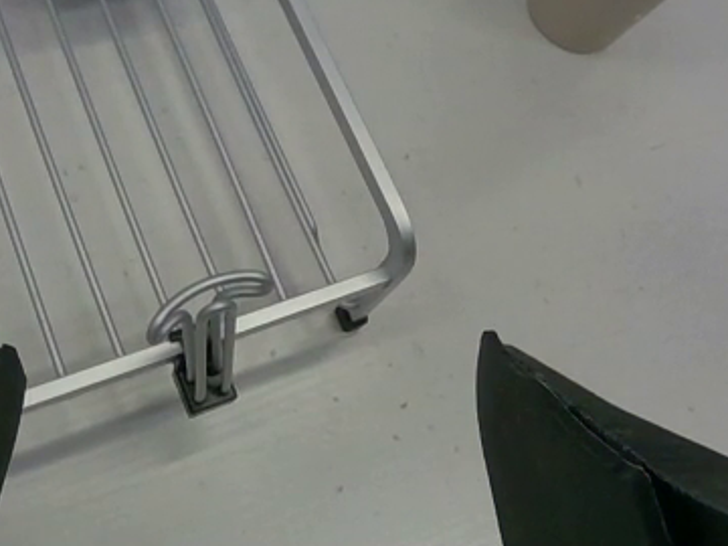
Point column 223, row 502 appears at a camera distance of 340mm.
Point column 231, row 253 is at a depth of 380mm.
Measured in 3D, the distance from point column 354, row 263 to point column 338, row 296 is 90mm.
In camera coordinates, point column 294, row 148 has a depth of 410mm.
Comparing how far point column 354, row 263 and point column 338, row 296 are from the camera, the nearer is point column 338, row 296.
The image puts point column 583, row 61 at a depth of 488mm.
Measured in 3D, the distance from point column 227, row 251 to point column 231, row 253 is 2mm.
